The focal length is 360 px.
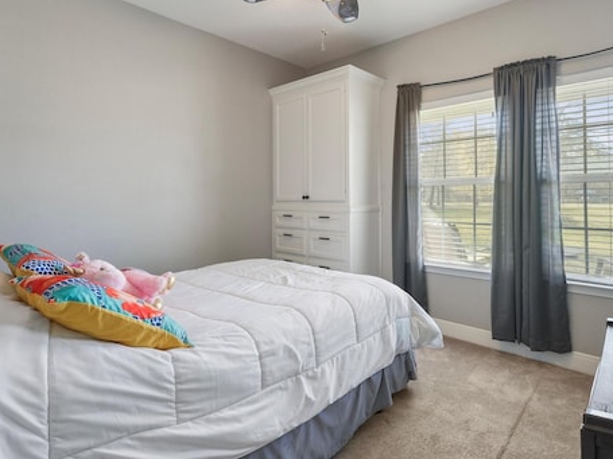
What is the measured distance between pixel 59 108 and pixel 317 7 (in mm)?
1916

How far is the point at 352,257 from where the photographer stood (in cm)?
311

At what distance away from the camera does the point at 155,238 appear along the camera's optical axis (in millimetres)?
3002

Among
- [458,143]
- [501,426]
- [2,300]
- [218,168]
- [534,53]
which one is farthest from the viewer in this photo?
[218,168]

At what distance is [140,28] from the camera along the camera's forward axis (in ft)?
9.28

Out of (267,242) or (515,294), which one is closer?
(515,294)

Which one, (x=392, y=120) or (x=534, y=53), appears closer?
(x=534, y=53)

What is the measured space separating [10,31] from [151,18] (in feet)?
2.97

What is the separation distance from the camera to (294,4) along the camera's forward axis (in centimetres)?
263

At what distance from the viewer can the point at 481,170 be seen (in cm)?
270

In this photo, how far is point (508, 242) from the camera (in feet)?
8.07

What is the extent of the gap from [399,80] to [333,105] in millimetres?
664

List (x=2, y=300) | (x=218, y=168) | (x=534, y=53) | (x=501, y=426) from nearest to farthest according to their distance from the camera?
(x=2, y=300) → (x=501, y=426) → (x=534, y=53) → (x=218, y=168)

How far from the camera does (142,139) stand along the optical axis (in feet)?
9.50

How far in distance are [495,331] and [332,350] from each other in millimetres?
1648

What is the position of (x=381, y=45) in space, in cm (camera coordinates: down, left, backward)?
(-175, -73, -324)

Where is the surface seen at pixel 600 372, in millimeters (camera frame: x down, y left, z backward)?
(434, -896, -1020)

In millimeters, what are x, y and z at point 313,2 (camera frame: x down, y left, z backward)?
(-1703, -61, -2591)

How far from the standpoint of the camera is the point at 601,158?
2.11 m

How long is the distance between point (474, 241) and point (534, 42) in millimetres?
1539

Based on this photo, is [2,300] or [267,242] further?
[267,242]

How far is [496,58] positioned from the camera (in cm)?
252

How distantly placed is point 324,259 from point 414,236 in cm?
84
